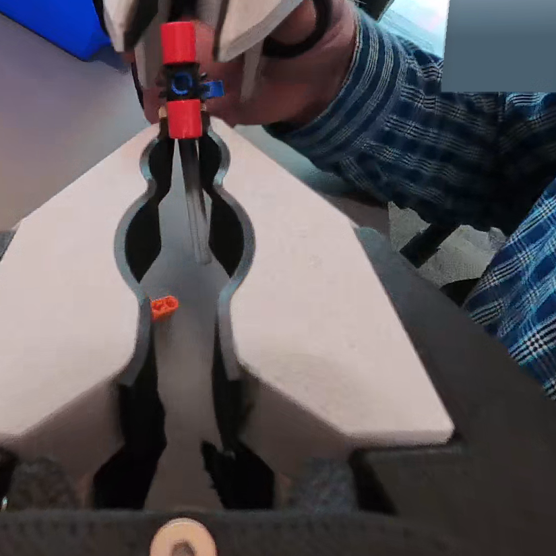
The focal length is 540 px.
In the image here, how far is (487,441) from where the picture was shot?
7.2cm

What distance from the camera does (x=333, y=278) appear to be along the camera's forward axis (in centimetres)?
8.8

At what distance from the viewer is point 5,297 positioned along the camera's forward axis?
0.253 feet

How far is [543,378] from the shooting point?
0.822 ft

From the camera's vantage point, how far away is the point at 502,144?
1.219 feet

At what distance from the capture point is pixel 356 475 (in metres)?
0.068

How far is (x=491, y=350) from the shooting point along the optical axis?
0.082m

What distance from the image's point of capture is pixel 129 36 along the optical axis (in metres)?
0.119
